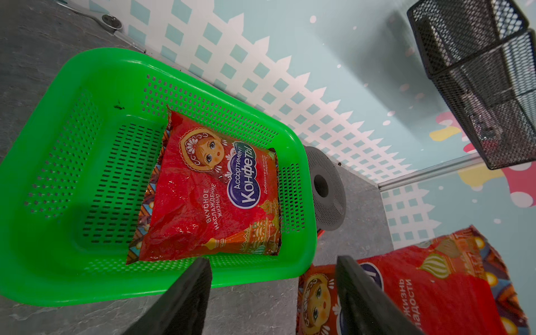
Question: What is the depth value of the green basket seen at [77, 165], in millimetres? Just the number.
Answer: 226

Question: Compare the red candy bag seen at [211, 211] and the grey spool seen at [326, 183]: which is nearer the fingertips?
Answer: red candy bag

Question: How far is the green basket seen at [77, 165] displaced sideways from the gripper fingers, in millimetres?
Answer: left by 234

